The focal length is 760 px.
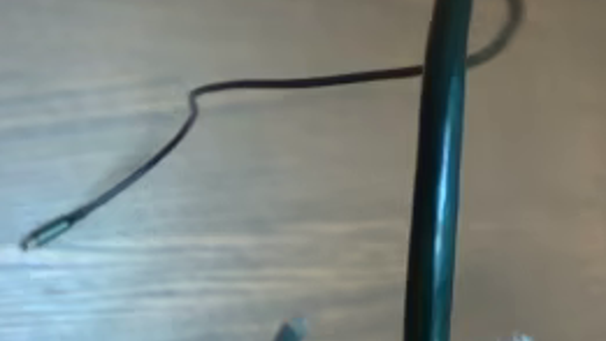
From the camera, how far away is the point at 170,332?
0.54 metres

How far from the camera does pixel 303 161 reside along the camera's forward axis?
61.8 centimetres

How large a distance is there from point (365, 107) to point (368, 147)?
3.6 cm

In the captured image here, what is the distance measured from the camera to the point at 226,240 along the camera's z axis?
1.881ft

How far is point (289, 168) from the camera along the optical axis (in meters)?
0.61

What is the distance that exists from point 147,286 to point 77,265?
0.05m

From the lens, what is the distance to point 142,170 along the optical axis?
0.56 meters

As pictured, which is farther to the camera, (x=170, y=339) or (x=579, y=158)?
(x=579, y=158)

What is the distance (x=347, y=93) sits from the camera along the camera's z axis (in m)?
0.65

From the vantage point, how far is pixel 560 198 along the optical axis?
728 millimetres

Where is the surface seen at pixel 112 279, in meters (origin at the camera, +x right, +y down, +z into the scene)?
(-0.124, 0.072, 0.534)

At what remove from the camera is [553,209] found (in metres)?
0.72

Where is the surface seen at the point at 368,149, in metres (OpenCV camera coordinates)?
(0.057, -0.018, 0.647)

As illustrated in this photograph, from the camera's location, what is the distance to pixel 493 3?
76.0 cm

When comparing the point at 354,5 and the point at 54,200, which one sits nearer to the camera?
the point at 54,200

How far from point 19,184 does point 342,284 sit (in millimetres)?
240

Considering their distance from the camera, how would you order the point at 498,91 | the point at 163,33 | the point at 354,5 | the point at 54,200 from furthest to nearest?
the point at 498,91
the point at 354,5
the point at 163,33
the point at 54,200

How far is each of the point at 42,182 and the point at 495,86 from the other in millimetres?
421

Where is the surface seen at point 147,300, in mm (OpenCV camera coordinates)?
(-102, 88, 539)

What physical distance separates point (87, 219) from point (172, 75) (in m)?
0.13

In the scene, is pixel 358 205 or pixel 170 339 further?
pixel 358 205

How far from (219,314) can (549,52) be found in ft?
1.49

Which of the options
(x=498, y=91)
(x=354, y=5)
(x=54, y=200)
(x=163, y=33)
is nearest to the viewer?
(x=54, y=200)
